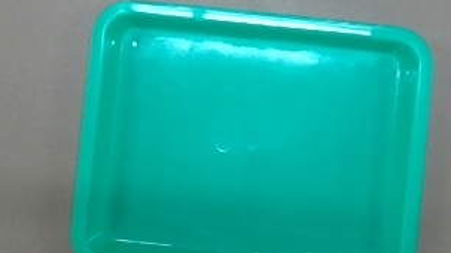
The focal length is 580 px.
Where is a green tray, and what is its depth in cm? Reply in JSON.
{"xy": [252, 148], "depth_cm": 58.5}
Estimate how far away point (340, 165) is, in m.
0.586
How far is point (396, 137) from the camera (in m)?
0.583
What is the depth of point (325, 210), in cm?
58.5
